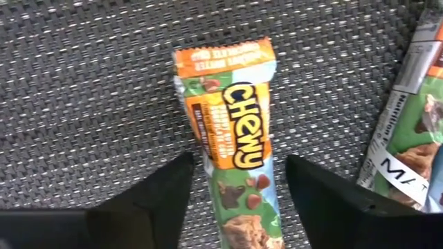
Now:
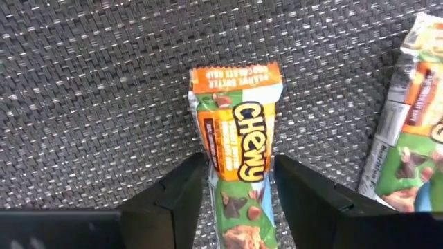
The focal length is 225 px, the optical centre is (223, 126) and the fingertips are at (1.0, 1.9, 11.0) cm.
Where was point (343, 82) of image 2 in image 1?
[361, 19]
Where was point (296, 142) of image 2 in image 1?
[300, 90]
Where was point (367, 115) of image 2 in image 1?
[386, 63]
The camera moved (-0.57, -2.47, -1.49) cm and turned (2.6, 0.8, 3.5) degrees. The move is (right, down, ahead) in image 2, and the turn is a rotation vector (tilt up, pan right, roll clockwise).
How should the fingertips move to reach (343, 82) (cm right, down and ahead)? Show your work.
Match in image 1: (361, 19)
Lens distortion: small
Corrected for the turn = (361, 19) rotated by (-2.6, -0.8, -3.5) degrees = (348, 24)
Parallax in y = 24 - 82 = -58 px
Pixels from centre = 24 - 126 = -102 px
Depth = (focal length * move down - pixels from centre * move ahead) / parallax = (225 * (-2.47) - (-102) * (-1.49)) / (-58) = (-555.75 - 151.98) / (-58) = -707.73 / (-58) = 12.2 cm
Right of the camera = (x - centre x) * depth / focal length = (343 - 223) * 12.2 / 225 = 6.5 cm
Down from the camera = (y - centre y) * depth / focal length = (82 - 126) * 12.2 / 225 = -2.4 cm
From the fingertips = (right, down, depth) - fingertips = (6.5, -2.4, 12.2) - (1.0, 1.9, 11.0) = (5.5, -4.3, 1.2) cm
Between the fingers? no
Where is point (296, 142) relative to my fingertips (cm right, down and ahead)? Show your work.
Match in image 1: (300, 90)
Lens distortion: small
Corrected for the turn = (300, 90) rotated by (-2.6, -0.8, -3.5) degrees = (294, 96)
Parallax in y = 96 - 142 = -46 px
Pixels from centre = 96 - 126 = -30 px
Depth = (focal length * move down - pixels from centre * move ahead) / parallax = (225 * (-2.47) - (-30) * (-1.49)) / (-46) = (-555.75 - 44.7) / (-46) = -600.45 / (-46) = 13.1 cm
Right of the camera = (x - centre x) * depth / focal length = (296 - 223) * 13.1 / 225 = 4.3 cm
Down from the camera = (y - centre y) * depth / focal length = (142 - 126) * 13.1 / 225 = 0.9 cm
From the fingertips = (right, down, depth) - fingertips = (4.3, 0.9, 13.1) - (1.0, 1.9, 11.0) = (3.3, -1.0, 2.1) cm
Between the fingers? no
